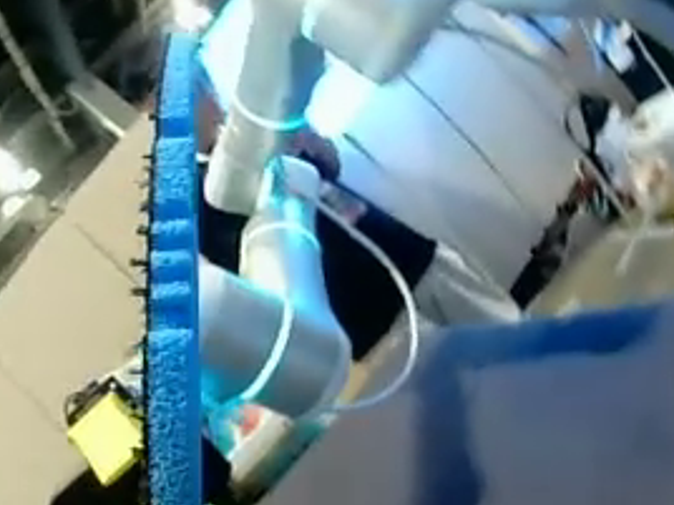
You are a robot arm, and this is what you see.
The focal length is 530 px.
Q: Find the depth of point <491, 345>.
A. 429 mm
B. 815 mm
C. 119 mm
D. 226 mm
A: B.
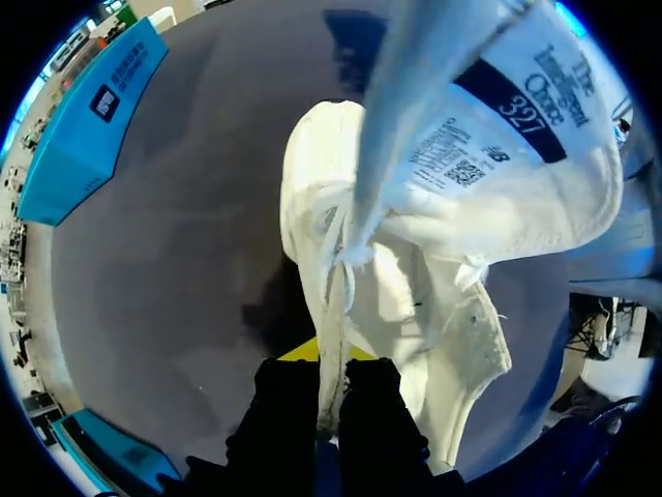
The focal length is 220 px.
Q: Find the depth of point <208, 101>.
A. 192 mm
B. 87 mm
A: A.
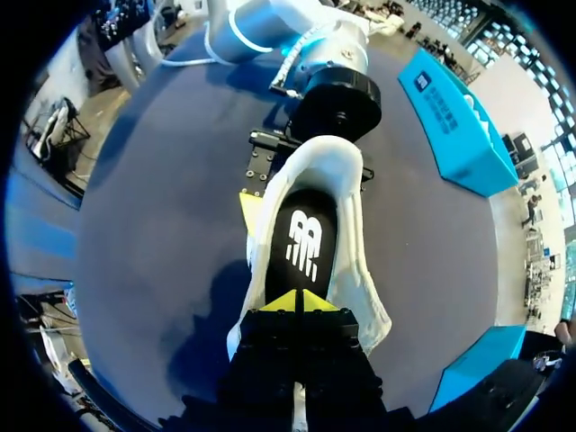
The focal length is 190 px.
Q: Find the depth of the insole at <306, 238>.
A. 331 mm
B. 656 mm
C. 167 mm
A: C.
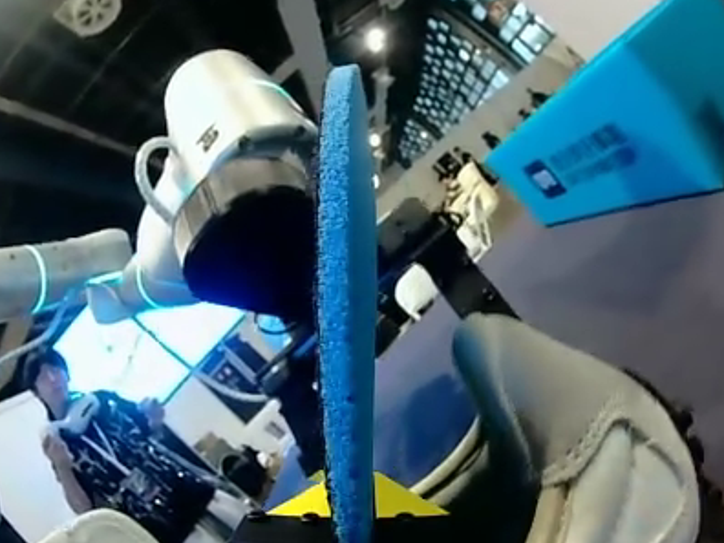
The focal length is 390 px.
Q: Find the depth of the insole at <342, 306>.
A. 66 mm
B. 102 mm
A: A.
